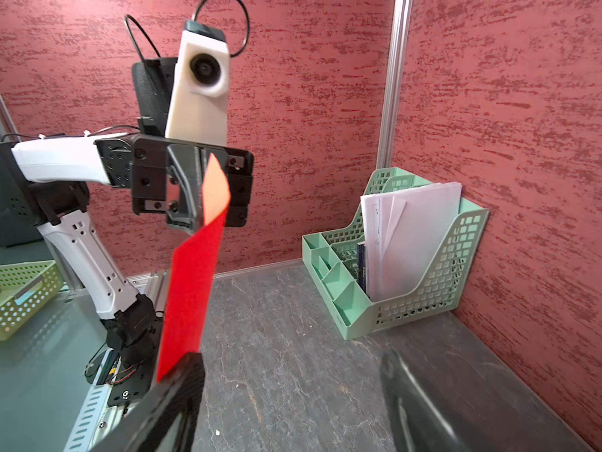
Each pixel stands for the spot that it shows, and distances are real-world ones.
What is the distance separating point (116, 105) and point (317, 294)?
0.711 metres

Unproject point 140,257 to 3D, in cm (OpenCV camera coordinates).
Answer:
(-51.2, 9.2, 78.5)

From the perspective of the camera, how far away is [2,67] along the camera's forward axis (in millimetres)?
530

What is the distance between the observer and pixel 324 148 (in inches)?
32.13

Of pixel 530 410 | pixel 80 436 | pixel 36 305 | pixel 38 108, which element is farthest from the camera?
pixel 36 305

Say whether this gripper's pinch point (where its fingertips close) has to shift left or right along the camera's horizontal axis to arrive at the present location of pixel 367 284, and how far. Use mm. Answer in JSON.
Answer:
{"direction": "right", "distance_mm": 162}

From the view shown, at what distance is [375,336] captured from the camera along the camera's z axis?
0.620 metres

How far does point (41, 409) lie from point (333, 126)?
924mm

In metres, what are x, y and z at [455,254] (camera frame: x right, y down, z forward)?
(0.354, 0.060, 0.601)

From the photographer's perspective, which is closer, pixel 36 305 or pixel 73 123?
pixel 73 123

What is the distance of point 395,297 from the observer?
60.1cm

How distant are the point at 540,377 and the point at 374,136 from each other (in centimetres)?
68.3

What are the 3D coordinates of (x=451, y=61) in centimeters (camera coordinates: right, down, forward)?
(34.8, -35.5, 59.8)

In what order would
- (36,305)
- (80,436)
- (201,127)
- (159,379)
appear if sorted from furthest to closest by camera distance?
1. (36,305)
2. (80,436)
3. (201,127)
4. (159,379)

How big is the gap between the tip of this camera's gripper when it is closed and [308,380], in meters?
0.499

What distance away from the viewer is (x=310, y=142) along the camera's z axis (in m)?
0.796

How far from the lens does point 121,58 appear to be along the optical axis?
58.2cm

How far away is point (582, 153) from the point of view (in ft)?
1.354

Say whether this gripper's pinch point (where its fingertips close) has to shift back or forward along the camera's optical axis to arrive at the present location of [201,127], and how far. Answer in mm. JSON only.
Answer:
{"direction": "forward", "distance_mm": 114}

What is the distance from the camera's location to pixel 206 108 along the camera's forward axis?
0.661 ft

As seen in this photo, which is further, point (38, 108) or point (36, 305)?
point (36, 305)

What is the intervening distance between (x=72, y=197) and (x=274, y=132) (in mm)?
506

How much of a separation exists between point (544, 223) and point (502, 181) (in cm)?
10.4

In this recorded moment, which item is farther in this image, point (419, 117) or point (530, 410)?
point (419, 117)

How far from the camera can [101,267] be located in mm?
457

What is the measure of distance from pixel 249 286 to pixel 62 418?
45.4 cm

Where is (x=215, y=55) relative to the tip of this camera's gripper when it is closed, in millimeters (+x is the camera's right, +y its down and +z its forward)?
(-56, -159, 75)
